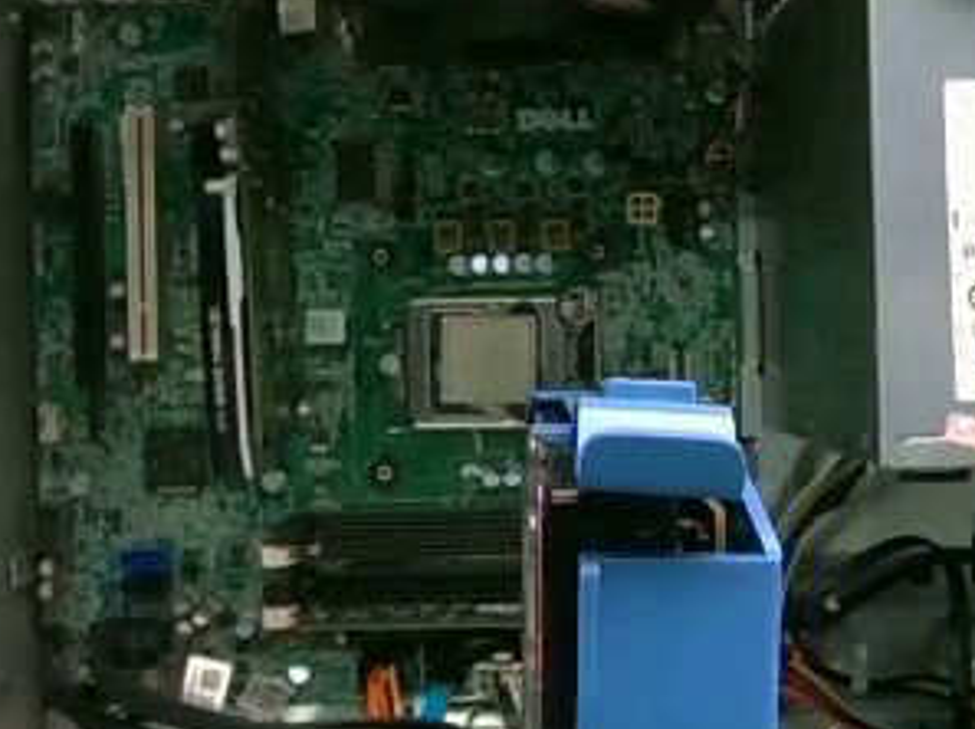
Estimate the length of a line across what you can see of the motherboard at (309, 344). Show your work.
Actual size ≈ 24.2 cm
Edges: (37, 344), (740, 344)
Size in the image = 740 - 37 = 703 px
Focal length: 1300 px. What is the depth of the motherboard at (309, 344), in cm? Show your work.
Depth = focal length · actual size / size in the image = 1300 · 24.2 / 703 = 44.8 cm
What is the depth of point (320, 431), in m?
0.448
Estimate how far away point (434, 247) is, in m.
0.449
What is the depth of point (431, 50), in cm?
37.7
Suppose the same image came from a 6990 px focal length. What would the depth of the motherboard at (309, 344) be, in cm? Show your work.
Depth = focal length · actual size / size in the image = 6990 · 24.2 / 703 = 240.6 cm
